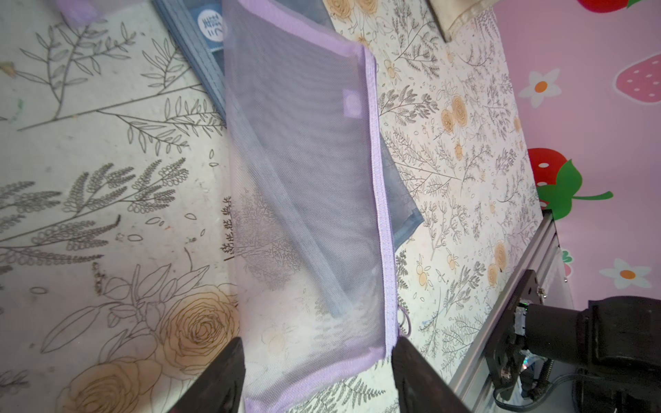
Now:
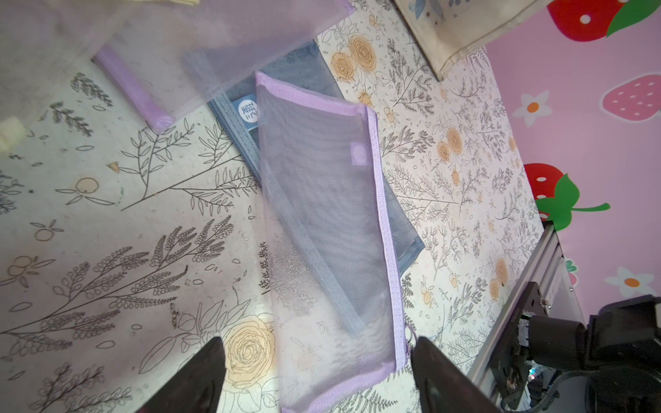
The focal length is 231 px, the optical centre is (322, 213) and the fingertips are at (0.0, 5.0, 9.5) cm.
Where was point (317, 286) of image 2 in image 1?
[296, 256]
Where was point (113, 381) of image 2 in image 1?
[2, 362]
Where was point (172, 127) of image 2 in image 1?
[102, 31]
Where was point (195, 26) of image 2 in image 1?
out of view
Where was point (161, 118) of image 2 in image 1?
[81, 8]
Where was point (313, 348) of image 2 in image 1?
[288, 329]
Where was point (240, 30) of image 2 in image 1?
out of view
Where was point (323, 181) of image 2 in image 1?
[308, 132]
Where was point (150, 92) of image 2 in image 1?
out of view
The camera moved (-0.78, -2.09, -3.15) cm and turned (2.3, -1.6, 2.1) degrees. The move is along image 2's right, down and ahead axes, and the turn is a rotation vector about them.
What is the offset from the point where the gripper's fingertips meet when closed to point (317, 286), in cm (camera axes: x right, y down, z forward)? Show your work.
Same point in image 1: (296, 256)
Lens distortion: small, but non-square pixels can throw off triangulation
Estimated depth ≈ 18.2 cm
Right of the camera ≈ -0.4 cm
Down from the camera ≈ 5.3 cm
From the fingertips = (right, down, depth) − fingertips = (-0.4, 5.3, 18.2) − (0.0, 5.0, 9.5) = (-0.4, 0.3, 8.7) cm
Between the fingers? no
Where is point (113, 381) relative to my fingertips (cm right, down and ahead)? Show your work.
Same point in image 1: (2, 362)
Lens distortion: small
With the camera's turn undone = (2, 362) rotated by (-2.3, 1.6, -2.1) degrees = (17, 381)
Disparity in x = 17 − 113 = -96 px
Pixels from centre = 17 − 322 = -305 px
Depth = (focal length × move right − pixels from centre × move ahead) ÷ disparity = (231 × (-0.78) − (-305) × (-3.15)) ÷ (-96) = (-180.18 − 960.75) ÷ (-96) = -1140.93 ÷ (-96) = 11.9 cm
Right of the camera ≈ -10.8 cm
Down from the camera ≈ 8.1 cm
From the fingertips = (right, down, depth) − fingertips = (-10.8, 8.1, 11.9) − (0.0, 5.0, 9.5) = (-10.8, 3.1, 2.4) cm
Between the fingers? no
